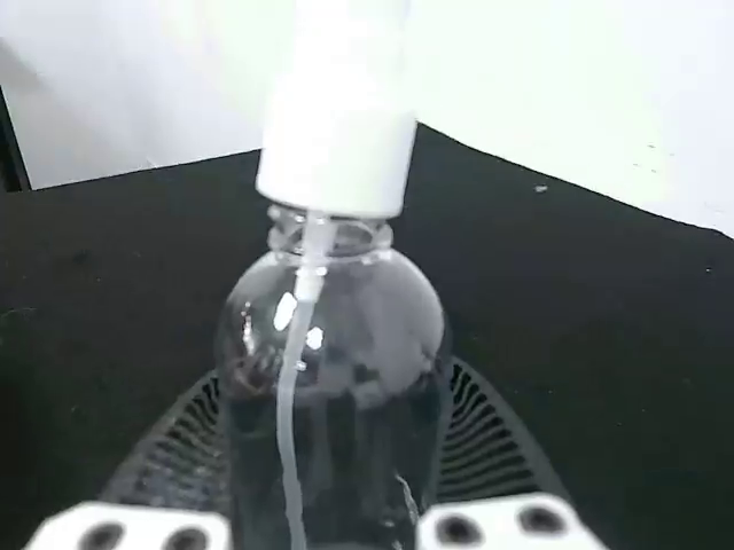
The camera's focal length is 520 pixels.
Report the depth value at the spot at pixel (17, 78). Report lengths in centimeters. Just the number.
135.0
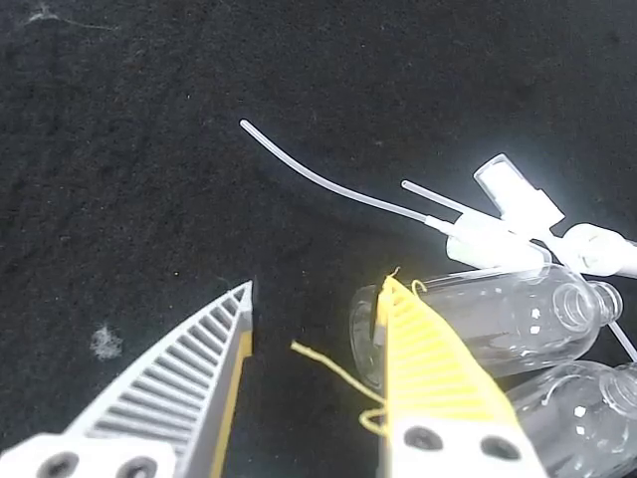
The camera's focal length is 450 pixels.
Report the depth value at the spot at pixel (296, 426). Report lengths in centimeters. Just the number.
17.1
